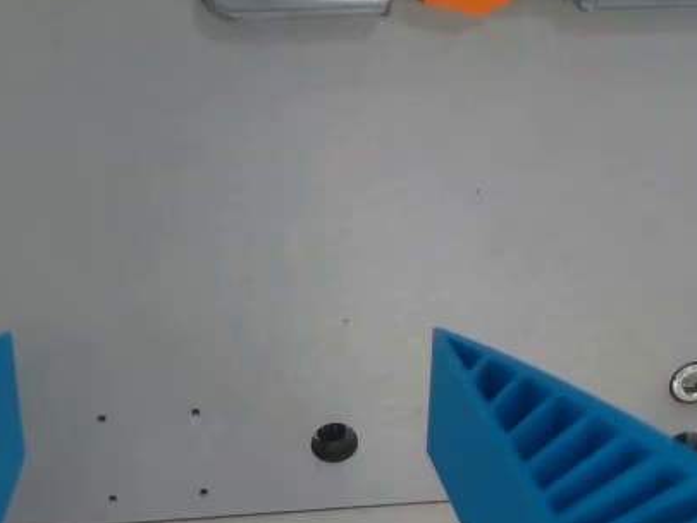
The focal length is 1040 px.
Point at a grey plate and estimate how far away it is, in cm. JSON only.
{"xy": [159, 188], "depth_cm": 35.5}
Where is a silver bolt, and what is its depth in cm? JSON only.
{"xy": [694, 381], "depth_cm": 39.2}
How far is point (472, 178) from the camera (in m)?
0.356
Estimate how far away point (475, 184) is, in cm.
35.7
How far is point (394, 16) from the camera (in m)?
0.333
